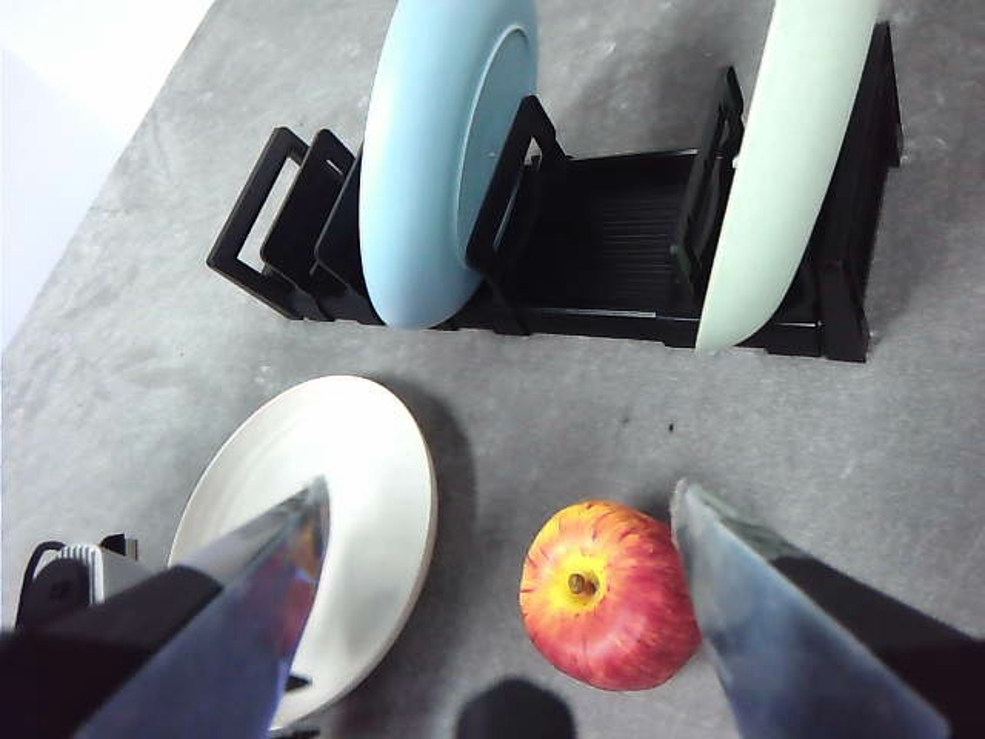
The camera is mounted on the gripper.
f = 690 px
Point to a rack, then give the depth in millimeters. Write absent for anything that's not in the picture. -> (616, 231), 403 millimetres
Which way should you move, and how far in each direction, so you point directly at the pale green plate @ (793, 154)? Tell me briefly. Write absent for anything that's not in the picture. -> That's 80 millimetres right and 58 millimetres up.
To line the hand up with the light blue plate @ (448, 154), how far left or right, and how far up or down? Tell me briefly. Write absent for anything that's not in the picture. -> Move the gripper 23 millimetres left and 51 millimetres up.
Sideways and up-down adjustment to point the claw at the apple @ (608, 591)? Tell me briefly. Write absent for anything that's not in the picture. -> About 38 millimetres right and 97 millimetres down.
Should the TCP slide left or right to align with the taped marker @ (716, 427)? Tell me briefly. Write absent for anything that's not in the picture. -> absent
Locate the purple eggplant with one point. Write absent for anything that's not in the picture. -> absent
